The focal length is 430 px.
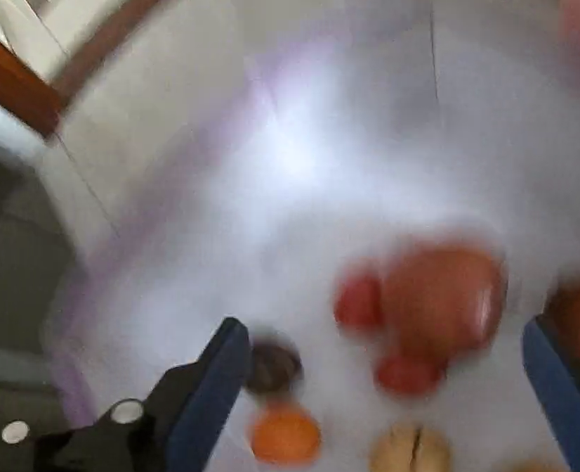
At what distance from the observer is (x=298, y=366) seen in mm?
244

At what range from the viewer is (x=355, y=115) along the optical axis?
0.231 metres

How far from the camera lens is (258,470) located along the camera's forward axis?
0.237 m

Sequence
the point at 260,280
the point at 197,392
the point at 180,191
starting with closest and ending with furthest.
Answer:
the point at 197,392
the point at 180,191
the point at 260,280

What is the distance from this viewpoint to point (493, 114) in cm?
20.8

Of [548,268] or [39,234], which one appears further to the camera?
[39,234]

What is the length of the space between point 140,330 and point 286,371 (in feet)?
0.287

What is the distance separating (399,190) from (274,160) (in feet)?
0.281

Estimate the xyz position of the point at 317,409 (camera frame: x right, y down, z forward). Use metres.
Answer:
(0.012, 0.102, 0.241)

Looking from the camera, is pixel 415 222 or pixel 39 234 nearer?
pixel 415 222

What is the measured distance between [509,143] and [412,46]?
0.077 meters

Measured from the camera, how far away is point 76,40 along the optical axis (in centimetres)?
125.5

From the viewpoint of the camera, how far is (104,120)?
106.9cm

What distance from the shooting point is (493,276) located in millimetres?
180

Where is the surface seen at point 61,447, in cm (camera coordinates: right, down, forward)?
(-5.2, 4.5, 7.6)

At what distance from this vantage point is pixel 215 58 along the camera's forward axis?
99.2 cm

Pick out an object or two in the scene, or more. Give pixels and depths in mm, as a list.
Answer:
- white table [320, 172]: 252 mm
- big red fruit [439, 306]: 176 mm
- dark fruit [272, 366]: 236 mm

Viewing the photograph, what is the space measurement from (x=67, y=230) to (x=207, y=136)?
3.248ft
